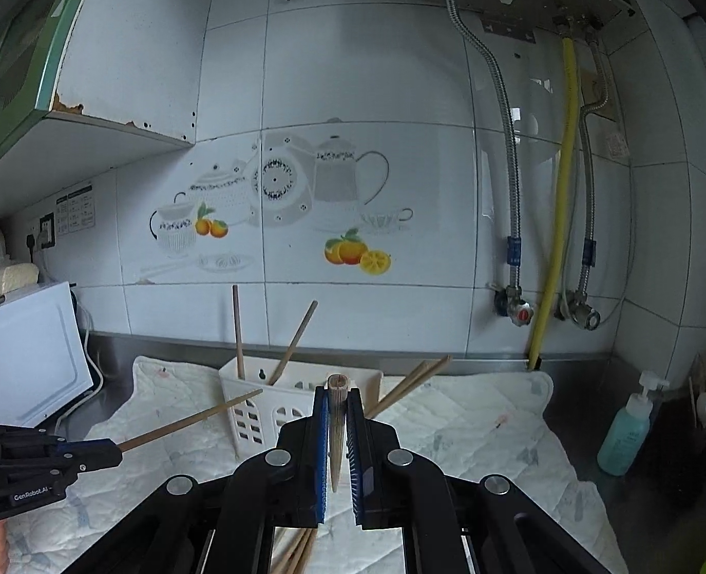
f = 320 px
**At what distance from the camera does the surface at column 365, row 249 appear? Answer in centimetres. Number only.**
47.5

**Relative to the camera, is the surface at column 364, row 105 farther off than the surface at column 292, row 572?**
yep

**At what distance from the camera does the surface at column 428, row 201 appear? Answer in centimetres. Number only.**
45.1

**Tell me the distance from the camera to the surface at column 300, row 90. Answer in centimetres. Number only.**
43.0

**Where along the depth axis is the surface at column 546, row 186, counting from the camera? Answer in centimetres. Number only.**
42.3

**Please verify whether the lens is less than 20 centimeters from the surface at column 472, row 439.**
nope

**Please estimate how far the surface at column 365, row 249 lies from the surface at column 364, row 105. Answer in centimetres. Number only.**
22.8

